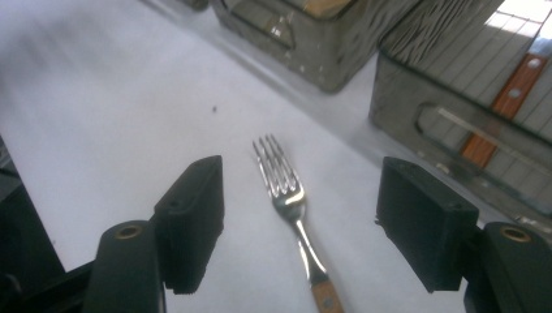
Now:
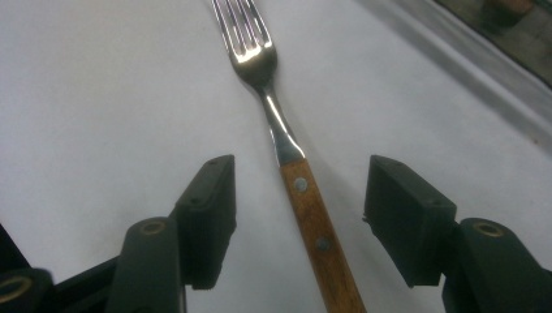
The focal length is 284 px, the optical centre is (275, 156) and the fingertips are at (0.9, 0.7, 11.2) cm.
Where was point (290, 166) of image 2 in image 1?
[319, 287]
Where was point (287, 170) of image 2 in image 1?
[316, 290]
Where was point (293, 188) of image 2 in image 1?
[322, 305]
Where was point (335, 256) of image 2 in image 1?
out of view
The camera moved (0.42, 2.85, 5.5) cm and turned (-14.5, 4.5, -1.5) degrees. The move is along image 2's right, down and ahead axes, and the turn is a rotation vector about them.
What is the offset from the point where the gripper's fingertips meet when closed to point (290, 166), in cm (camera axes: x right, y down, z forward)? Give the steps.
Match in image 1: (319, 287)
Lens distortion: small
Without the rotation = (319, 287) rotated by (14.5, -4.5, 1.5) degrees = (292, 207)
Shift in y = 207 - 166 = 41 px
Pixels from centre = 207 - 156 = 51 px
Depth = (focal length * move down - pixels from centre * move ahead) / shift = (284 * 2.85 - 51 * 5.5) / 41 = (809.4 - 280.5) / 41 = 528.9 / 41 = 12.9 cm
Right of the camera = (x - centre x) * depth / focal length = (290 - 275) * 12.9 / 284 = 0.7 cm
Down from the camera = (y - centre y) * depth / focal length = (166 - 156) * 12.9 / 284 = 0.5 cm
From the fingertips = (right, down, depth) - fingertips = (0.7, 0.5, 12.9) - (0.9, 0.7, 11.2) = (-0.2, -0.2, 1.7) cm
Between the fingers? no
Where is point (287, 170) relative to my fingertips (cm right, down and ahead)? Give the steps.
Match in image 1: (316, 290)
Lens distortion: small
Without the rotation = (316, 290) rotated by (14.5, -4.5, 1.5) degrees = (289, 210)
Shift in y = 210 - 170 = 40 px
Pixels from centre = 210 - 156 = 54 px
Depth = (focal length * move down - pixels from centre * move ahead) / shift = (284 * 2.85 - 54 * 5.5) / 40 = (809.4 - 297) / 40 = 512.4 / 40 = 12.8 cm
Right of the camera = (x - centre x) * depth / focal length = (287 - 275) * 12.8 / 284 = 0.5 cm
Down from the camera = (y - centre y) * depth / focal length = (170 - 156) * 12.8 / 284 = 0.6 cm
From the fingertips = (right, down, depth) - fingertips = (0.5, 0.6, 12.8) - (0.9, 0.7, 11.2) = (-0.4, -0.1, 1.6) cm
Between the fingers? no
